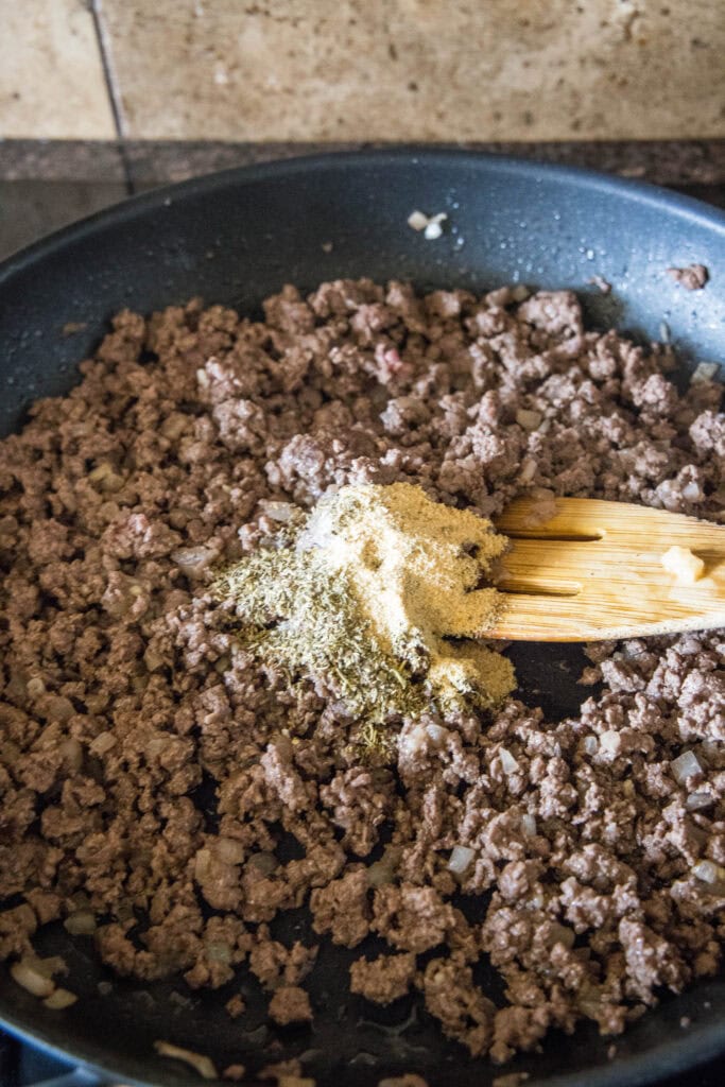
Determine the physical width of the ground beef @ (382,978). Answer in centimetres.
2.0 cm
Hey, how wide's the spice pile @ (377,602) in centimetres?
10.0 cm
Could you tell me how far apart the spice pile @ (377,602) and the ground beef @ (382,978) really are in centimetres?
12.2 cm
